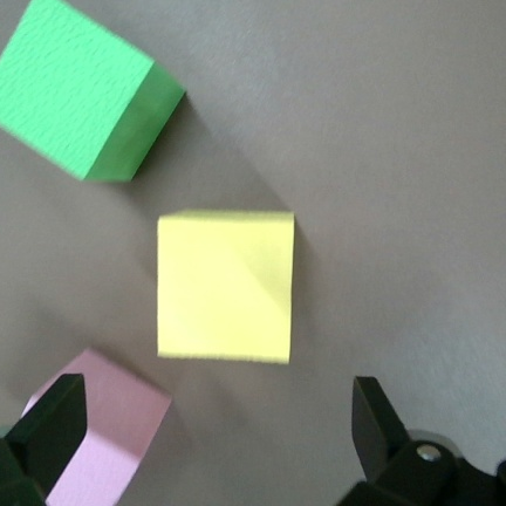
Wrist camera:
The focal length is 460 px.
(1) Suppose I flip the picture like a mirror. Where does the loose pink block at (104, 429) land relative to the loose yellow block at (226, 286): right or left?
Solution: right
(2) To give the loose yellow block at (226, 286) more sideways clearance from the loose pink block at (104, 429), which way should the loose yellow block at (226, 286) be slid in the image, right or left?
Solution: right
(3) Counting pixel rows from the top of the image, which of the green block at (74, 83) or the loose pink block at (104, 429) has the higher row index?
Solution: the loose pink block
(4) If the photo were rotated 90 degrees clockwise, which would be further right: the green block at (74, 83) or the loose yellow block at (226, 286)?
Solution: the green block
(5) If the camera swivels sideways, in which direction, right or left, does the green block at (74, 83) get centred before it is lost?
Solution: left
